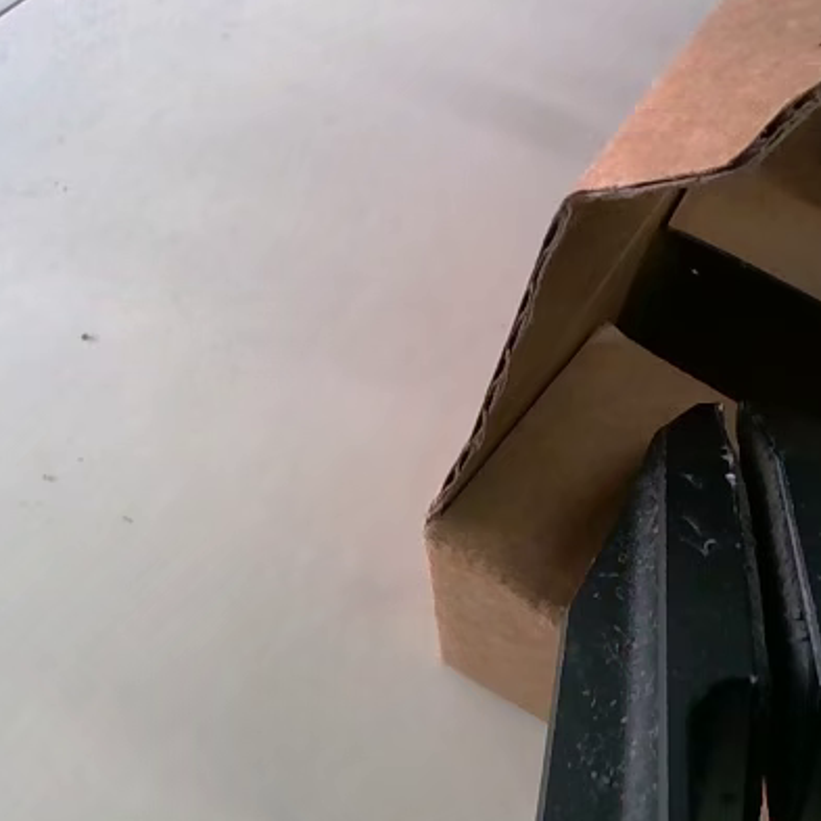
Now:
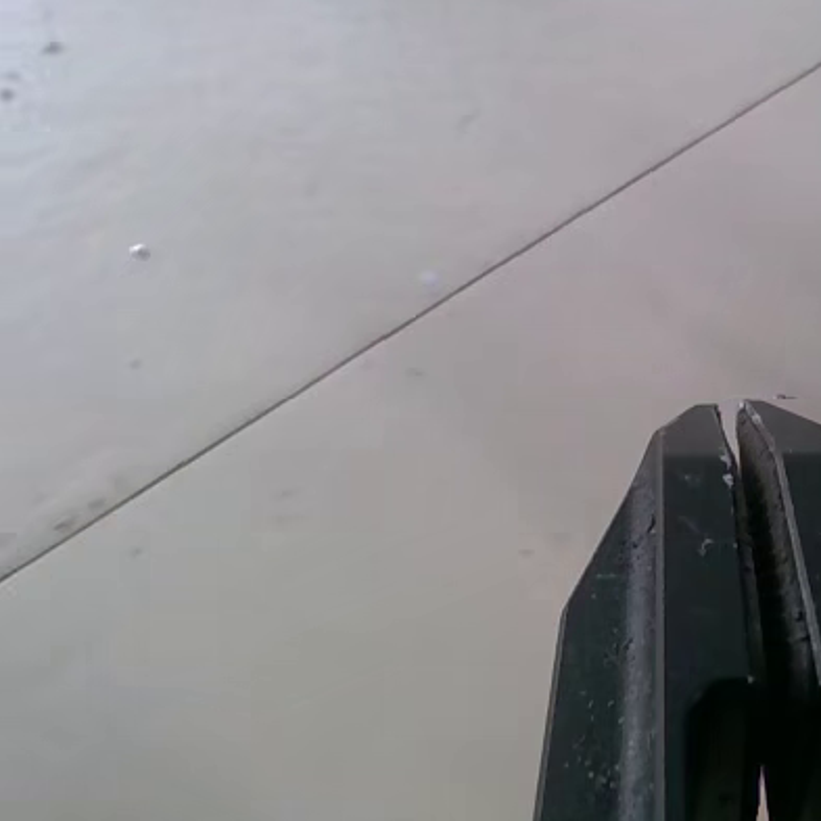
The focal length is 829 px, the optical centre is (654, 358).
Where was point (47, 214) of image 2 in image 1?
out of view
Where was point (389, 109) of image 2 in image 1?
out of view
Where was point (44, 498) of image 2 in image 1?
out of view
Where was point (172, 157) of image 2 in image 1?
out of view
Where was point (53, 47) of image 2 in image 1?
out of view
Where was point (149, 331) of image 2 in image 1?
out of view
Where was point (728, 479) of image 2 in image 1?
on the gripper
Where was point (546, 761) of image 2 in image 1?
on the gripper
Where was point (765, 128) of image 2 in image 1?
out of view
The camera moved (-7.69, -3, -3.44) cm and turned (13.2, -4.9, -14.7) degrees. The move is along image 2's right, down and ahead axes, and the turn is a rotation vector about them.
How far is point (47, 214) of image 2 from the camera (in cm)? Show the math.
Match in image 1: out of view, so can't triangulate
Depth ~ 24.1 cm
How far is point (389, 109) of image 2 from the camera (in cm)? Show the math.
Match in image 1: out of view, so can't triangulate
Depth ~ 29.4 cm
